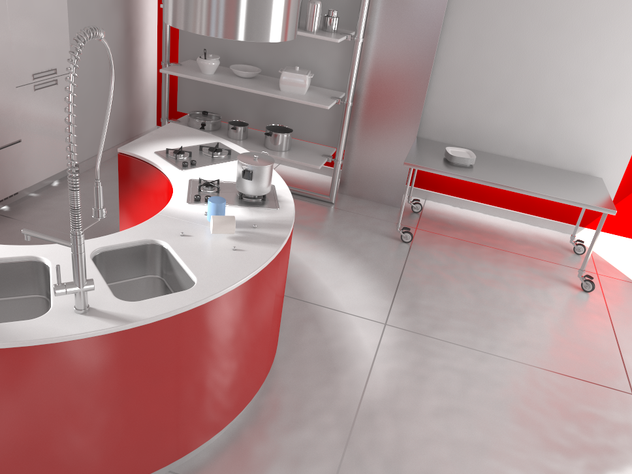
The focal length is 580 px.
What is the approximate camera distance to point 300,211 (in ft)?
16.2

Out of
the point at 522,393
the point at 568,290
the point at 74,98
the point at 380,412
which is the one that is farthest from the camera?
the point at 74,98

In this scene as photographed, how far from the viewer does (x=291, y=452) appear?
268 centimetres

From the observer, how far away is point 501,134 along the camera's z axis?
15.8ft

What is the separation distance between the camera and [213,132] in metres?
5.17

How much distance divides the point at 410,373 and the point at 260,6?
6.83ft

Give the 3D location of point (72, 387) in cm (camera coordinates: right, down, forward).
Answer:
(-82, 51, 197)

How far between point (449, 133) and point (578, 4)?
1.34 meters

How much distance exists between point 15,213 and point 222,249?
2.54m

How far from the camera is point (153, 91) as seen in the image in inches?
230

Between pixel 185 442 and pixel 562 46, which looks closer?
pixel 185 442

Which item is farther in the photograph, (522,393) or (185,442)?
(522,393)

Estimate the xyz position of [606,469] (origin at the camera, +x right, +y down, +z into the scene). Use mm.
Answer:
(1434, 1150, 2842)

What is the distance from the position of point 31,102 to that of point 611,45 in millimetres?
4322

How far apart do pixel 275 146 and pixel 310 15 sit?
43.9 inches

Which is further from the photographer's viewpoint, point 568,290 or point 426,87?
point 426,87

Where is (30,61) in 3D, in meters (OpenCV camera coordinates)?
(-2.03, -1.25, 4.14)

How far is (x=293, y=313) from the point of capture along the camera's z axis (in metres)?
3.64

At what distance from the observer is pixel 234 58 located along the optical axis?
5210 millimetres

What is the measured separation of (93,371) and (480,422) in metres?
1.99

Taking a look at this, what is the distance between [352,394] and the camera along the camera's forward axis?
3072 mm

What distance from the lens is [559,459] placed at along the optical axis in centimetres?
286

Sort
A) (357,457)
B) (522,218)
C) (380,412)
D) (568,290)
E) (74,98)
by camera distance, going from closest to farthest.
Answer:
(357,457) → (380,412) → (568,290) → (74,98) → (522,218)
